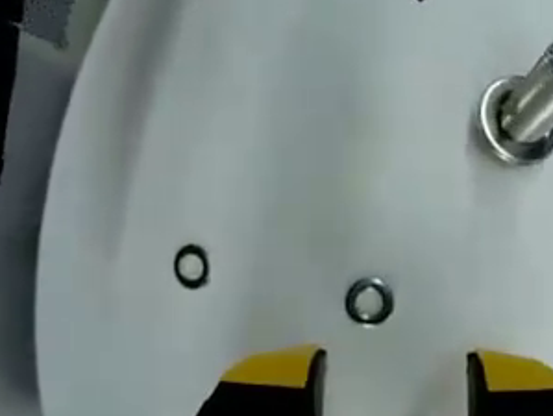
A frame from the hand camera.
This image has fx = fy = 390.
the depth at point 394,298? Maybe 0.15m.
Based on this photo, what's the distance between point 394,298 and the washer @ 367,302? They're about 0.01m apart.
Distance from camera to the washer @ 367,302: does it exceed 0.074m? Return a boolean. true
